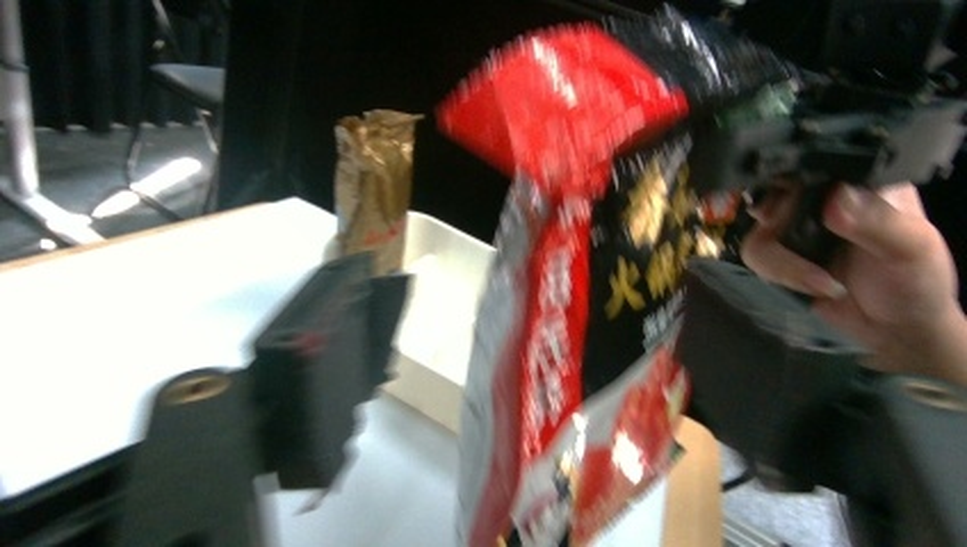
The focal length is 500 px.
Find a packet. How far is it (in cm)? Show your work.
Pixel: (375, 137)
Edges: (333, 186), (408, 195)
Span in pixels = √((408 - 333)² + (195 - 186)²) = 76 px
Physical span ≈ 5.8 cm
Distance from the camera = focal length · physical span / span in pixels = 500 · 5.8 / 76 = 38.2 cm
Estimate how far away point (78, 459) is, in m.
0.264
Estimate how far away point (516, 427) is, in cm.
14.9
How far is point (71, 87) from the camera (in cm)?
189.0
